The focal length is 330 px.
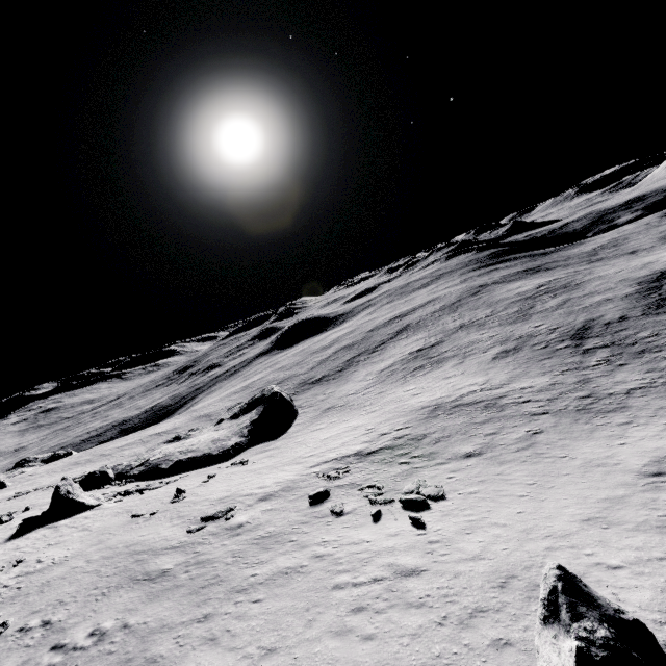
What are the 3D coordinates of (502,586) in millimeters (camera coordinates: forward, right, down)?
(9742, 4947, 7413)

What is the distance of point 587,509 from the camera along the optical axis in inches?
496

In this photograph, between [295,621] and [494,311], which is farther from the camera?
[494,311]

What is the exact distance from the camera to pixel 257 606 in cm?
1127

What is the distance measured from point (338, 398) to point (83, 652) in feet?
139

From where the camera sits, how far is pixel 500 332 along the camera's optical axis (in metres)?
47.1

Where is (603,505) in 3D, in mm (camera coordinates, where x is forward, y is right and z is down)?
(12648, 10257, 6542)

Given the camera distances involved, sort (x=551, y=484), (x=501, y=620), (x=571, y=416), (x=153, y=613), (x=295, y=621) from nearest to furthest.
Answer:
(x=501, y=620), (x=295, y=621), (x=153, y=613), (x=551, y=484), (x=571, y=416)

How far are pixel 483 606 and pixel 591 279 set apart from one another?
59.8 m

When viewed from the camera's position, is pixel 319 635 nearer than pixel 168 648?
Yes

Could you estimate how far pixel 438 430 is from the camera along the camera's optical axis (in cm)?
2456

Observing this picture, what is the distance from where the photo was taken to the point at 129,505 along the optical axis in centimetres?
2573

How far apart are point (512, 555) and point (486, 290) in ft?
248

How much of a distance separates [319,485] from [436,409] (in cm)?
1289

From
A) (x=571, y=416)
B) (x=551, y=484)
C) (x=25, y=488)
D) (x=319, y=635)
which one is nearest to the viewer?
(x=319, y=635)

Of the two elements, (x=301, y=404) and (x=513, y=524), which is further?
(x=301, y=404)

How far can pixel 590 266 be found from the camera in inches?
2832

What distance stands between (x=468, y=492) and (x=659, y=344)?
84.0 feet

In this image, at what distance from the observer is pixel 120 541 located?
19.0 m

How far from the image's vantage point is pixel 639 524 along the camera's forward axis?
11.2 meters

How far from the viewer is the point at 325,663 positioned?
8.60 m

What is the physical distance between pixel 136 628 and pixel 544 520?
15.2 metres

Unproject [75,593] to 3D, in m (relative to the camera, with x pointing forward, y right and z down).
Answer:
(14.66, -11.34, 11.47)
